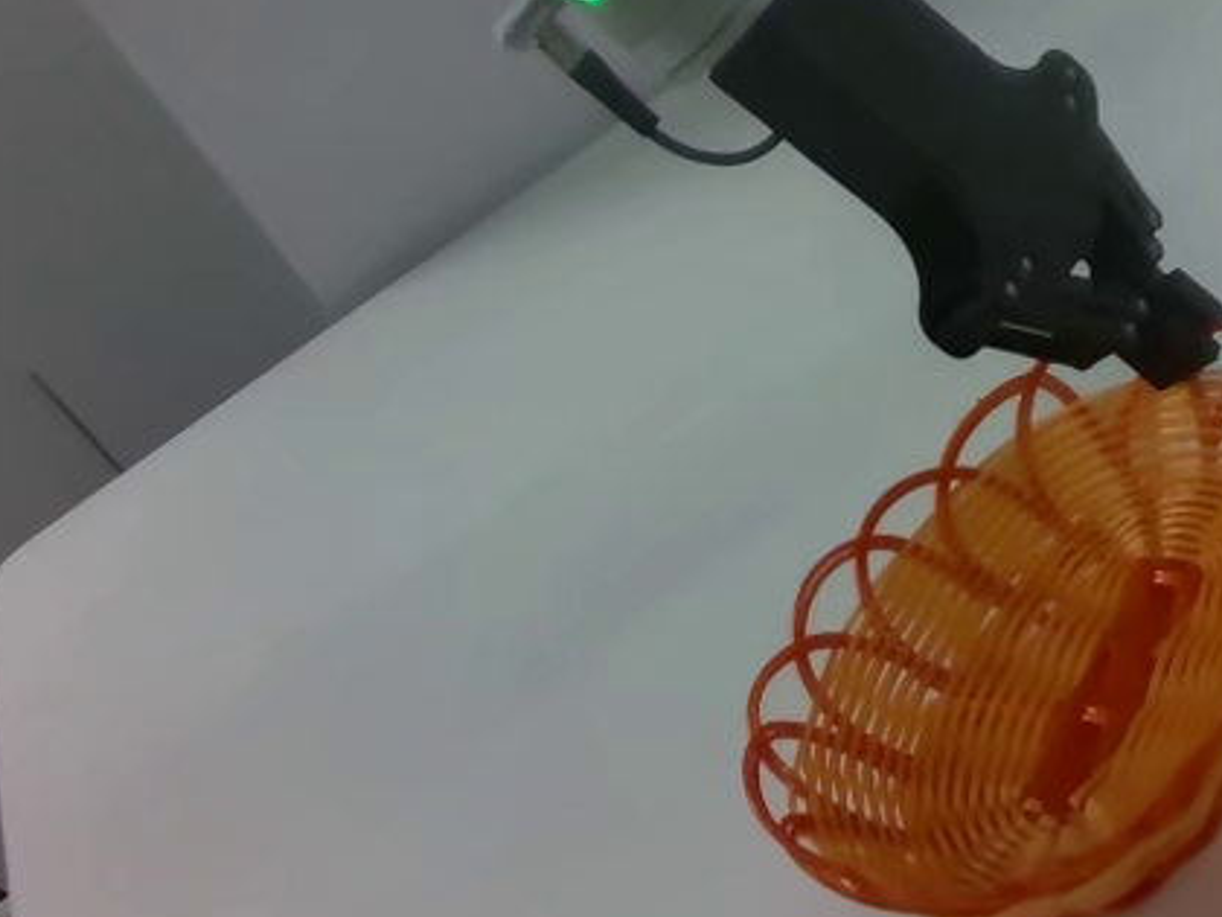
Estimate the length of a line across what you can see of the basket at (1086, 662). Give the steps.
Real size ~ 15.2 cm
Edges: (895, 913), (1192, 379)
Apparent size = sqrt((1192 - 895)**2 + (913 - 379)**2) = 611 px
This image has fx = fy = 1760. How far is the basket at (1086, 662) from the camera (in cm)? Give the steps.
Depth = focal length * real size / apparent size = 1760 * 15.2 / 611 = 43.8 cm
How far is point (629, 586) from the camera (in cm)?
56.9
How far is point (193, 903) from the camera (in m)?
0.548
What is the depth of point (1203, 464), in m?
0.438
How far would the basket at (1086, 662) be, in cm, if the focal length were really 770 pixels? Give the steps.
Depth = focal length * real size / apparent size = 770 * 15.2 / 611 = 19.2 cm
